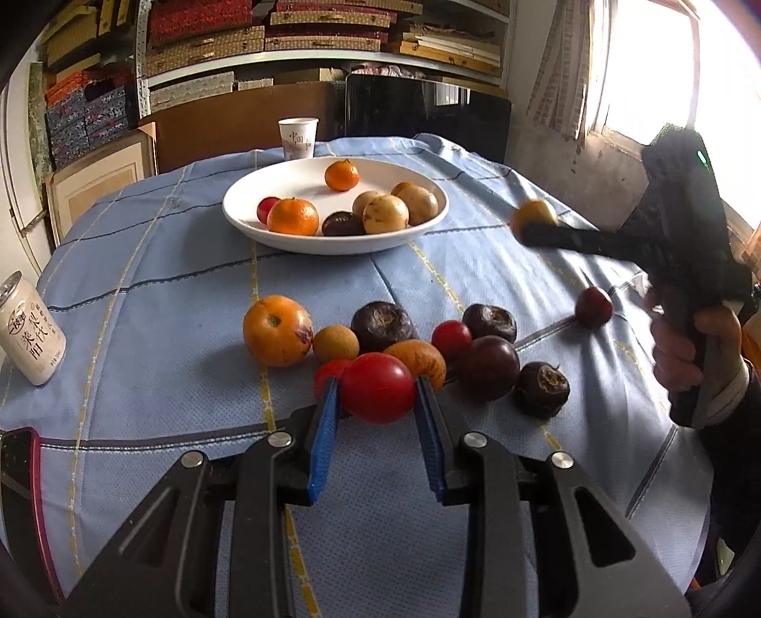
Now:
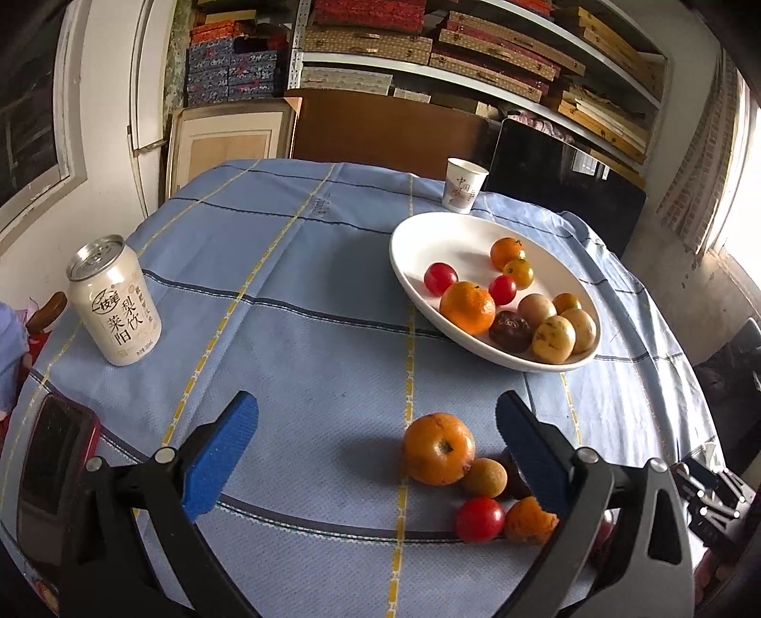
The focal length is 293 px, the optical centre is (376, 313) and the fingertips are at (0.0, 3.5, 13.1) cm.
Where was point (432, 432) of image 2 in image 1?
[257, 312]
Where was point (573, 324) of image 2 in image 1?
[404, 198]
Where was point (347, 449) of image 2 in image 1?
[208, 363]
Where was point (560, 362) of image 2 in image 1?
[394, 230]
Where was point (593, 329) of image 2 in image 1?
[432, 199]
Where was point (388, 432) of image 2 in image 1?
[242, 339]
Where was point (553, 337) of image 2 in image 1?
[377, 212]
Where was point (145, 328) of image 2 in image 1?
[51, 340]
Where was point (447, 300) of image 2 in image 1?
[270, 220]
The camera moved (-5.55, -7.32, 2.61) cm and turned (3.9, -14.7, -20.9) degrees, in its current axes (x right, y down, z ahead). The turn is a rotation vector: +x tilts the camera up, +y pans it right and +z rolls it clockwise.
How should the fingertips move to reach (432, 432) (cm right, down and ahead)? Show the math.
Match in image 1: (257, 312)
Lens distortion: too large to triangulate
Estimated depth ≈ 15.1 cm
Right of the camera ≈ 3.1 cm
Down from the camera ≈ 6.6 cm
Offset = (right, down, depth) − fingertips = (3.1, 6.6, 15.1) − (0.0, 3.5, 13.1) = (3.1, 3.1, 2.0) cm
Between the fingers? no
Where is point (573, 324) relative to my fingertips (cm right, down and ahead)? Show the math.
Match in image 1: (404, 198)
Lens distortion: too large to triangulate
Estimated depth ≈ 23.2 cm
Right of the camera ≈ 18.8 cm
Down from the camera ≈ 1.0 cm
Offset = (right, down, depth) − fingertips = (18.8, 1.0, 23.2) − (0.0, 3.5, 13.1) = (18.8, -2.5, 10.1) cm
Between the fingers? no
